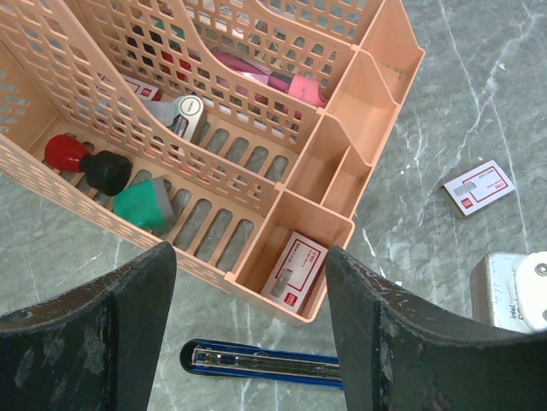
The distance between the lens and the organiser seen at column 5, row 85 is 315 mm.
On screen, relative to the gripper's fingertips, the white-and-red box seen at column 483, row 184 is higher.
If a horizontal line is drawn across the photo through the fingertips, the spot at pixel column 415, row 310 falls below it.
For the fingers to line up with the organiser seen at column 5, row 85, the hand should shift 220 mm left.
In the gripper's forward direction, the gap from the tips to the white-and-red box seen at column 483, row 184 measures 184 mm.
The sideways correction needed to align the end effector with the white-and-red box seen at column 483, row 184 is 234 mm right.
